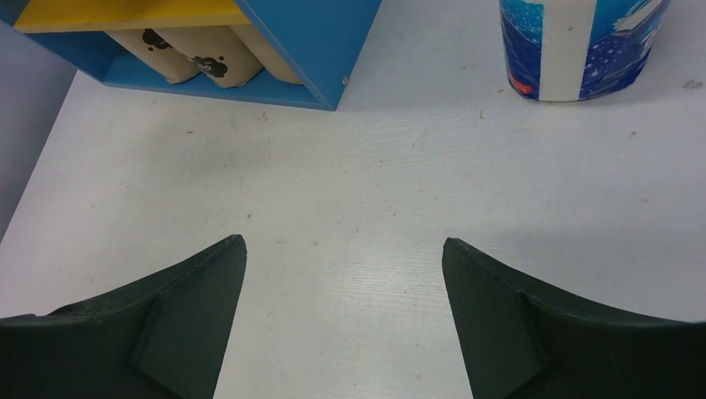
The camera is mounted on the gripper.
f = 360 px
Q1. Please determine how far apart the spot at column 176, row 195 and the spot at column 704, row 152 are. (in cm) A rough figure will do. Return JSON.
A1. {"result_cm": 51}

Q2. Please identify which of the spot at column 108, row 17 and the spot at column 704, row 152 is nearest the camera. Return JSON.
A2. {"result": "spot at column 704, row 152"}

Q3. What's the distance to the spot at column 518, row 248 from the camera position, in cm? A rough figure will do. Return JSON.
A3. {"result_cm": 27}

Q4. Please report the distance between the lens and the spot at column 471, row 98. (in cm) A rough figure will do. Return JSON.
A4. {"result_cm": 33}

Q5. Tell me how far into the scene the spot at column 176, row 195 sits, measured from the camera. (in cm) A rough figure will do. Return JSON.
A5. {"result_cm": 46}

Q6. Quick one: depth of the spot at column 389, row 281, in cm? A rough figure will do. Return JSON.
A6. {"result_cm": 30}

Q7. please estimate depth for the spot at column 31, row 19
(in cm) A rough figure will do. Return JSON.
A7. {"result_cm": 50}

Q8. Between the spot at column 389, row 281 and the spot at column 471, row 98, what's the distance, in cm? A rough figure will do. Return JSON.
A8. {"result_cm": 18}

